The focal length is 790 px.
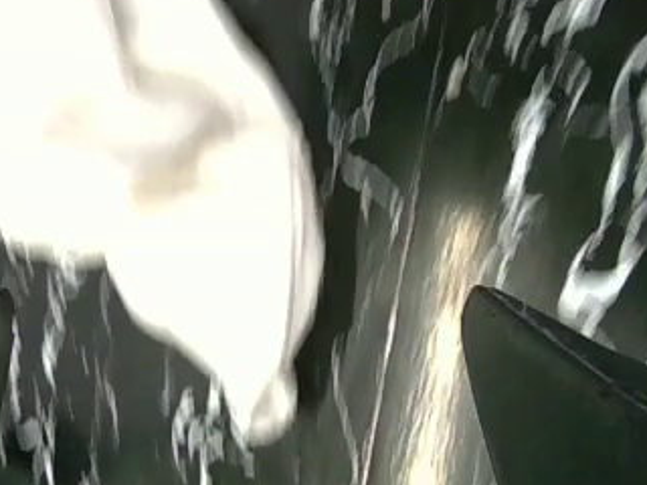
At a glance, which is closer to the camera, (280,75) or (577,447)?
(577,447)

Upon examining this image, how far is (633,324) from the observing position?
303mm

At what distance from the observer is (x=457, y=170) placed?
1.103 feet

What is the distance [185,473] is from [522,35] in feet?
0.878

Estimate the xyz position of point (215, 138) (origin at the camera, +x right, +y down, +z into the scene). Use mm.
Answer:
(-55, -52, 394)

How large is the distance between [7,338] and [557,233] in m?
0.229

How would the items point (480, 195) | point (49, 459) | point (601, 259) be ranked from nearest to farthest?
point (601, 259) < point (480, 195) < point (49, 459)

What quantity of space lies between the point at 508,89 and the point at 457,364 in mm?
114

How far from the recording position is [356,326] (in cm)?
36.0

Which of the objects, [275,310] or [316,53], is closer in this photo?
[275,310]

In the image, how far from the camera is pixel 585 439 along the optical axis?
10.3cm

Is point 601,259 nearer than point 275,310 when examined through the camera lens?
Yes

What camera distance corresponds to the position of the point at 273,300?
1.130ft

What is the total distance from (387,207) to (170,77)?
0.132 metres

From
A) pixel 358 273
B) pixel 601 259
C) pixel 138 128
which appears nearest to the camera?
pixel 601 259

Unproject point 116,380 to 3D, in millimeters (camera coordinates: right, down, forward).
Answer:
(-115, 77, 435)

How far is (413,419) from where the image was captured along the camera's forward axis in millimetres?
346

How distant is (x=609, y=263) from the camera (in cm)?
30.7

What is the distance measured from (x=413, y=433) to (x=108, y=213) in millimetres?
187

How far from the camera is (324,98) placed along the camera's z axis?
368 millimetres

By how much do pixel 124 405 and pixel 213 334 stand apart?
0.101 m

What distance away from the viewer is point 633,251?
0.993ft

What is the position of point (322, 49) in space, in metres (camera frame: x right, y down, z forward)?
(-0.001, -0.091, 0.369)
